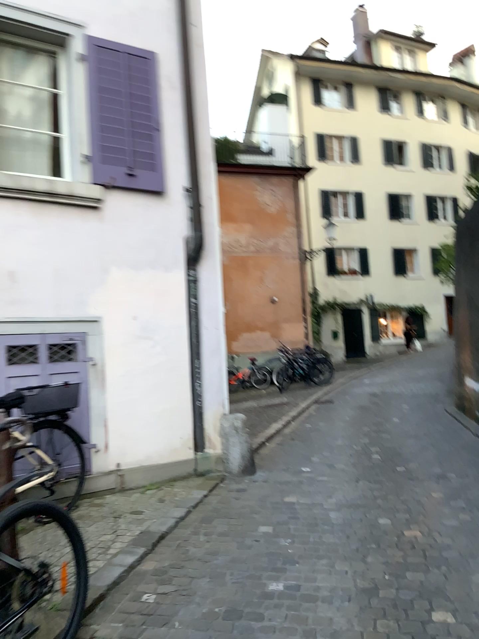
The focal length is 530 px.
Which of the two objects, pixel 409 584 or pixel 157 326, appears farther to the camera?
pixel 157 326

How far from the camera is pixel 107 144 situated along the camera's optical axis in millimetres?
4668

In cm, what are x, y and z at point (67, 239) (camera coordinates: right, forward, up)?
(-142, 441, 60)

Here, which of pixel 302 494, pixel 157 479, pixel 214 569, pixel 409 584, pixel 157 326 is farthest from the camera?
pixel 157 326

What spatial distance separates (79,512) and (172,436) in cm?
115

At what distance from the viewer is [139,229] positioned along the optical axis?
4.81 m

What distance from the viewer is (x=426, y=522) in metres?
3.51

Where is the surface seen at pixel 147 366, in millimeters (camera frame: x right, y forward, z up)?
(-803, 4684, -478)

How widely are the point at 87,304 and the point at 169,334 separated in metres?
0.79

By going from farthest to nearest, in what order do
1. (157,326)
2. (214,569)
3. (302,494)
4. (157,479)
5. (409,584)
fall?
(157,326), (157,479), (302,494), (214,569), (409,584)

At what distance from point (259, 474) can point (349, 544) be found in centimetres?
157

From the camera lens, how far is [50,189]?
14.2ft

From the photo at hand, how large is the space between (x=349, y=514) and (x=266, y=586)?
1145 millimetres

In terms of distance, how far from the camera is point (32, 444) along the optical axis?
381 cm

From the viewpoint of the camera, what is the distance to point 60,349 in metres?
4.30

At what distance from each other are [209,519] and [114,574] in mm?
909

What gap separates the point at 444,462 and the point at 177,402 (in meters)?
2.49

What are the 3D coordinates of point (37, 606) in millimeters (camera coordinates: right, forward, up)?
(-905, 2398, -1323)

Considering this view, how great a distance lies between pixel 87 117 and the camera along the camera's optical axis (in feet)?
15.1

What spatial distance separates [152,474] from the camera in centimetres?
454

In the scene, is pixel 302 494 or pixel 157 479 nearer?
pixel 302 494

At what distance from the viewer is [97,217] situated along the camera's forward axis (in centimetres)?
459

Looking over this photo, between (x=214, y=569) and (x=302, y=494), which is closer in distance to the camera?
(x=214, y=569)
